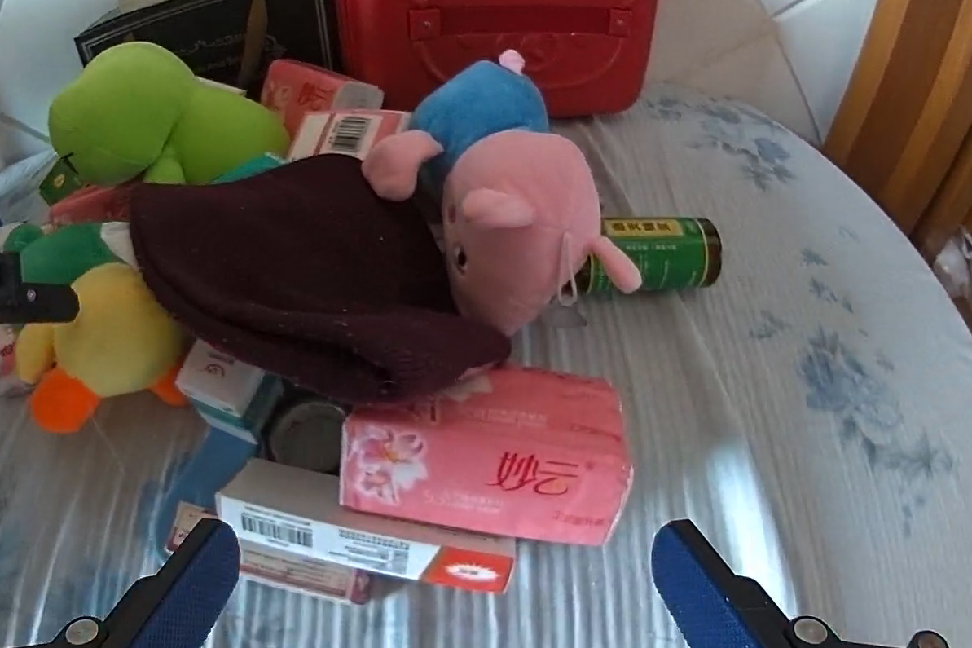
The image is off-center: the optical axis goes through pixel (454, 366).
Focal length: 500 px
Determine the 3D coordinates of the pink tissue pack in the camera frame, defined as x right, y down, z forward, and express them in m.
(0.027, 0.028, 0.189)
Compute the position of the yellow duck plush relative to the camera in m. Axis convention: x right, y down, z forward.
(-0.164, -0.016, 0.217)
